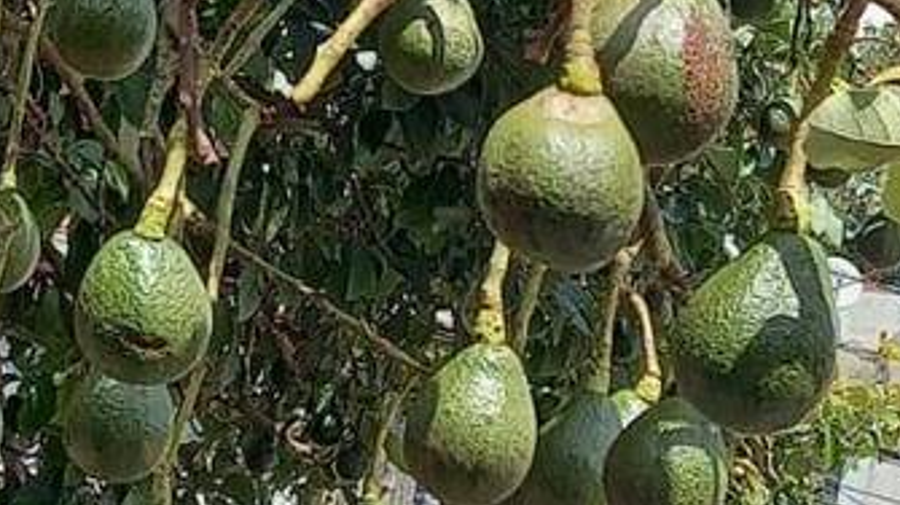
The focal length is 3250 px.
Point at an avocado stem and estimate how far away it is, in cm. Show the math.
Position in the image: (167, 186)
Edges: (151, 237), (184, 122)
Size in pixels = sqrt((184 - 151)**2 + (237 - 122)**2) = 120 px
True size ~ 6.5 cm
Distance = focal length * true size / size in pixels = 3250 * 6.5 / 120 = 176.0 cm
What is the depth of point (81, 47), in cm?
194.8
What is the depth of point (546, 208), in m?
1.61
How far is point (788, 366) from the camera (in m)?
1.71
